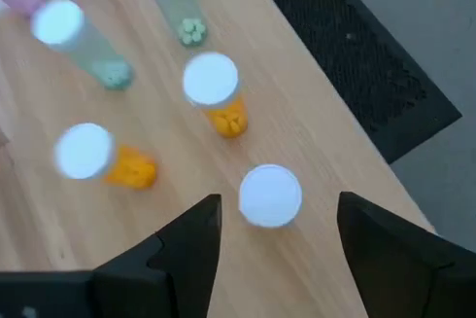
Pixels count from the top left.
Q1. How far should the jaws open to grab the small orange bottle, in cm? Format: JSON
A1. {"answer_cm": 2.6}

